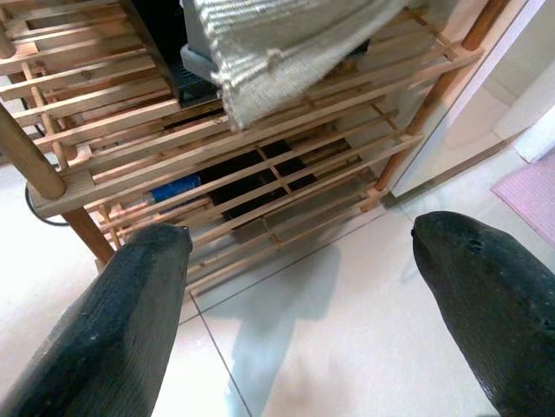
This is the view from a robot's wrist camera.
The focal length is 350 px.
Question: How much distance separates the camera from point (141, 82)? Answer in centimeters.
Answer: roughly 40.8 cm

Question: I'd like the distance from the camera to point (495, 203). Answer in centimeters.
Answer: roughly 90.3 cm

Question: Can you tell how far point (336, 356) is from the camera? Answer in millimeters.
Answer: roughly 698 mm

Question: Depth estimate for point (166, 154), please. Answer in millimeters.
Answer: roughly 366 mm

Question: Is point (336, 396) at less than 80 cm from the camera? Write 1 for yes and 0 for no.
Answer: 1

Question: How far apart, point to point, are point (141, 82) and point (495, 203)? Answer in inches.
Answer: roughly 35.4 in

